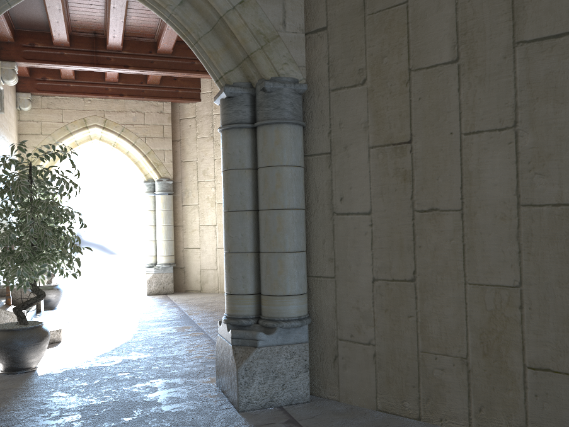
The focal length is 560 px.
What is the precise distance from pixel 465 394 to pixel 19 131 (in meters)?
7.37

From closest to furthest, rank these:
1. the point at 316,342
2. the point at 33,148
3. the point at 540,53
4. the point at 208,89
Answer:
the point at 540,53, the point at 316,342, the point at 33,148, the point at 208,89

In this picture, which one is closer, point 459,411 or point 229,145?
point 459,411

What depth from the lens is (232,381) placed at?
2982mm

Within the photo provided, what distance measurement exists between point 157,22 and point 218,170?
259 cm

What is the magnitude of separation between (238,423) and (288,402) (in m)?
0.35

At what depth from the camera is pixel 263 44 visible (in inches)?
119

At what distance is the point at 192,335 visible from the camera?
5.05 m

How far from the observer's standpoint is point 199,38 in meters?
3.07

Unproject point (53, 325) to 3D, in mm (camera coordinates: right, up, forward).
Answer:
(-2132, -1035, 5166)

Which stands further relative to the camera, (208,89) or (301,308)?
(208,89)

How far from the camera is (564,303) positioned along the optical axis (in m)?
2.22

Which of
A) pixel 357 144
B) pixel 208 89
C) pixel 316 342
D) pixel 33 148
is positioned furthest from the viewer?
pixel 208 89

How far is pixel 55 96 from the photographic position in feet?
26.5

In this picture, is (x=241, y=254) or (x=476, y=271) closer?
(x=476, y=271)

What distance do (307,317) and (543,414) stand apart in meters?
1.26

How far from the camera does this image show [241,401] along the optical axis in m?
2.88

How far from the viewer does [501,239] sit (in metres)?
2.40

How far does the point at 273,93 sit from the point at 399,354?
4.95 feet

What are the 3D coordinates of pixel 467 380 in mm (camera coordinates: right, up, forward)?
(831, -761, 2502)

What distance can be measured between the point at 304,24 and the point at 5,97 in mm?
5156

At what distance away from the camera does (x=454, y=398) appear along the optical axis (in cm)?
254

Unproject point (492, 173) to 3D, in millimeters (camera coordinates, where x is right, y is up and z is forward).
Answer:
(910, 175, 2434)
